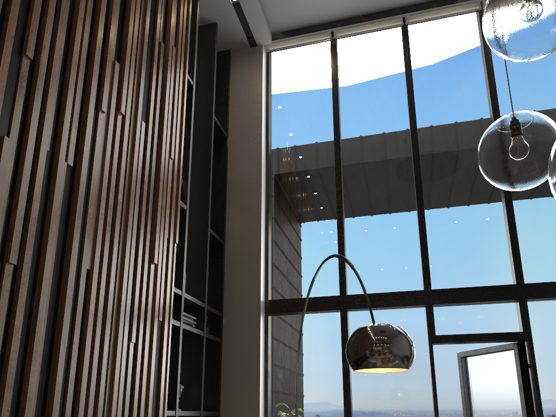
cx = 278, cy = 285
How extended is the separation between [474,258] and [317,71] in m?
3.03

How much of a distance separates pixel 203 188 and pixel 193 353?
5.69ft

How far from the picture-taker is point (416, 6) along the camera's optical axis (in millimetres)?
5569

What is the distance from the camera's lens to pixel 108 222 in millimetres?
2893

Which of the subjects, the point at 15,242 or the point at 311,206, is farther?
the point at 311,206

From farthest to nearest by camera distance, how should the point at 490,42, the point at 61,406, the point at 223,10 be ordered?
the point at 223,10 > the point at 61,406 > the point at 490,42

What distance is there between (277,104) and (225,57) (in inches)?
34.9

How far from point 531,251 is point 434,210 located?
1.04m

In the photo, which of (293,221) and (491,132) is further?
(293,221)

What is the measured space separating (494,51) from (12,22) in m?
2.16

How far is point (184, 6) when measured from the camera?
168 inches

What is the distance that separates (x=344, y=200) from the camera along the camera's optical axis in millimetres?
5393

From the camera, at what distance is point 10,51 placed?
7.28 ft

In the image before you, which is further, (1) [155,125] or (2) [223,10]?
(2) [223,10]

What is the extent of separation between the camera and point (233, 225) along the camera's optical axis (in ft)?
17.6

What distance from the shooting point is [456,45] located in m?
5.53

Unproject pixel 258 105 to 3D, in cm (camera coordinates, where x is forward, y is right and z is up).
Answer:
(570, -24, 216)

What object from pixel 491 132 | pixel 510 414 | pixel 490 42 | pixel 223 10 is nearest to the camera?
pixel 490 42

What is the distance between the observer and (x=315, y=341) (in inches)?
199

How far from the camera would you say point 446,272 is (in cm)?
490

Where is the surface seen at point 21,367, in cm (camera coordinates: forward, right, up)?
(219, -118, -38)

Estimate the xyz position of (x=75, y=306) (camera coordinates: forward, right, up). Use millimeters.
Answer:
(2581, -1098, -112)

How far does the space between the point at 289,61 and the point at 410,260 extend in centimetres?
309
